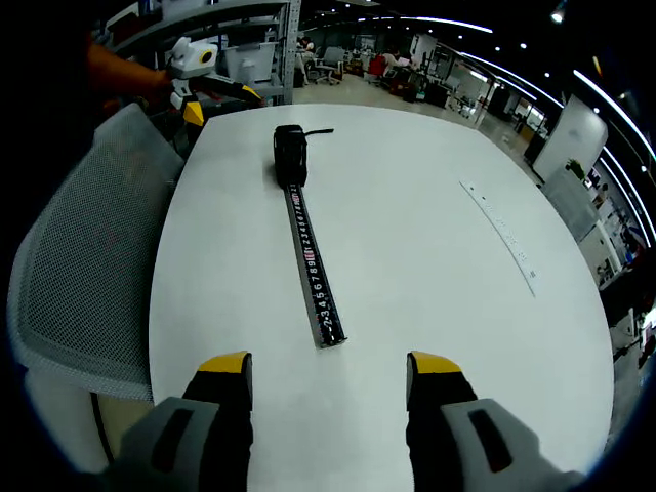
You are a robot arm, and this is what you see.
Query: What's the depth of the blade seen at [310, 264] in this frame? Give it in centimetres.
Result: Around 23.5 cm.
Query: What's the depth of the case seen at [290, 151] in this frame? Give it in centimetres.
Result: Around 27.5 cm.
Query: What's the depth of pixel [185, 293] in this frame? Give it in centimetres.
Result: Around 20.6 cm.
